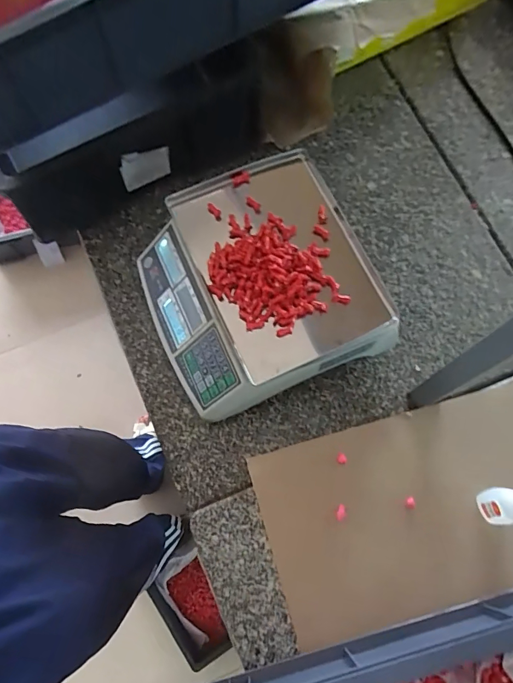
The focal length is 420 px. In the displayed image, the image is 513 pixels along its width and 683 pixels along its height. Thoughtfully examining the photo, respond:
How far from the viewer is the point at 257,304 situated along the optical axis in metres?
0.540

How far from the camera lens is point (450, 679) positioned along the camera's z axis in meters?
0.415

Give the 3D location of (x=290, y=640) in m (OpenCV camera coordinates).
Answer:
(0.044, 0.377, 0.456)

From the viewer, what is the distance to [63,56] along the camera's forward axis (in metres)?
0.614

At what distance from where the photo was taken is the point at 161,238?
0.645m

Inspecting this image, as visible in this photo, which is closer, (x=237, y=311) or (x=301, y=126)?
(x=237, y=311)

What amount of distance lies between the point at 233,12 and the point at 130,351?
0.490 metres

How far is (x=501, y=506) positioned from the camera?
0.496 metres

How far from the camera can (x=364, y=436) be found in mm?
559

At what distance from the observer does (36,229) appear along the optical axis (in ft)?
2.286

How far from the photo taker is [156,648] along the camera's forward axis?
106.6cm

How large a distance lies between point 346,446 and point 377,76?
0.712 meters

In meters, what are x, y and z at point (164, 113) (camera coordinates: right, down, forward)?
(-0.142, -0.326, 0.723)

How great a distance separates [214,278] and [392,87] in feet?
1.846

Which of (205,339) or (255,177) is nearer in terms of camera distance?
(205,339)

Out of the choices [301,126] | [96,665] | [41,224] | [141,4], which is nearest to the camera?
[141,4]

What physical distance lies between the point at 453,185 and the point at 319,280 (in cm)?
37.4

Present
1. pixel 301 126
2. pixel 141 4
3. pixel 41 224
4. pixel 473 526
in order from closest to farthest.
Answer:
pixel 473 526 < pixel 141 4 < pixel 41 224 < pixel 301 126

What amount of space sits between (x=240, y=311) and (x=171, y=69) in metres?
0.388

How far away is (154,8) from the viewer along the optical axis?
63.0cm

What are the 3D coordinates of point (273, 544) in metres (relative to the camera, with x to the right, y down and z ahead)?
(0.023, 0.276, 0.513)

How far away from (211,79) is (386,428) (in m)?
0.581

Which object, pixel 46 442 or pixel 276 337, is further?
pixel 46 442
